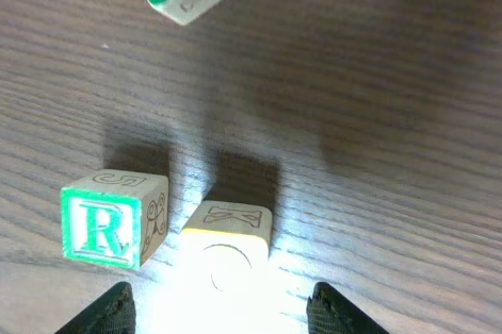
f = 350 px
To drag the cube near column 226, row 234 away from the block near column 114, row 202, should I pull it rightward in the picture?
Yes
If the photo were cut along a vertical line running between the cube near column 226, row 234 and the block near column 114, row 202, which piece would hold the cube near column 226, row 234, the left or right one?
Right
